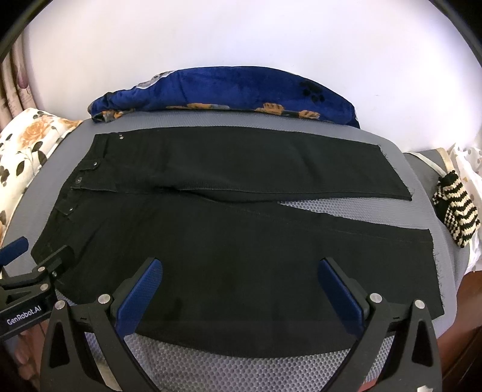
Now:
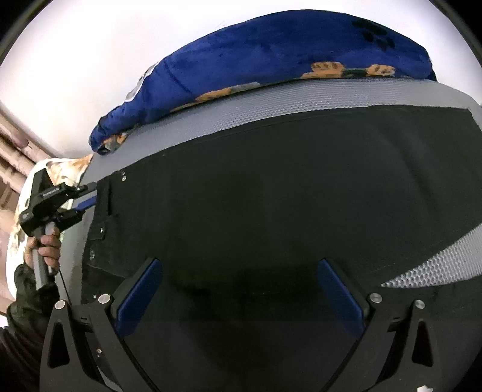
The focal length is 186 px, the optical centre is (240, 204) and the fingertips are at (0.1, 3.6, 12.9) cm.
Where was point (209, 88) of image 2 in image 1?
[199, 101]
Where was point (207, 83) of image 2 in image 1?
[199, 97]
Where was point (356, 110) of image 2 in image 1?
[281, 131]
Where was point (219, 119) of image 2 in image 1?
[199, 120]
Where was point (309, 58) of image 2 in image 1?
[263, 99]
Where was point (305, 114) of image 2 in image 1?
[250, 128]
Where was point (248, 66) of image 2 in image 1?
[227, 95]
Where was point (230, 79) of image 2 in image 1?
[214, 99]
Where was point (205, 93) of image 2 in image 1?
[195, 103]
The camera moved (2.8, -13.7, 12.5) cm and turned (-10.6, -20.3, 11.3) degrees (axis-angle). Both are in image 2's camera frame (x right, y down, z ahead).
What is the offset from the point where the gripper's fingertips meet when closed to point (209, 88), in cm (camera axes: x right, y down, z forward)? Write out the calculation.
Same point in image 1: (199, 101)
Lens distortion: too large to triangulate
Depth ≈ 25.2 cm
Right of the camera ≈ -4.9 cm
Down from the camera ≈ -18.4 cm
Offset = (right, down, depth) - fingertips = (-4.9, -18.4, 25.2) - (0.1, 3.6, 12.9) = (-5.0, -22.0, 12.3) cm
Between the fingers? no
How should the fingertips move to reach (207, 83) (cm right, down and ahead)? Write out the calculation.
Same point in image 1: (199, 97)
Lens distortion: too large to triangulate
Depth ≈ 24.3 cm
Right of the camera ≈ -5.2 cm
Down from the camera ≈ -19.0 cm
Offset = (right, down, depth) - fingertips = (-5.2, -19.0, 24.3) - (0.1, 3.6, 12.9) = (-5.3, -22.6, 11.4) cm
Between the fingers? no
